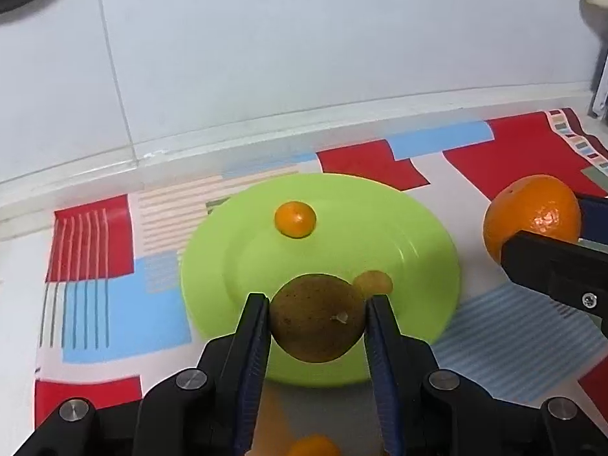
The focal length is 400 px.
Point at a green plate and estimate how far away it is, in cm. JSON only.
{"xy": [370, 225], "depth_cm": 34.8}
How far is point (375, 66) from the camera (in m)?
0.411
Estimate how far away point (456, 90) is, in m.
0.470
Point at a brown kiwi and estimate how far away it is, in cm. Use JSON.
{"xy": [315, 313], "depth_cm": 10.5}
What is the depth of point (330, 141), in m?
0.428
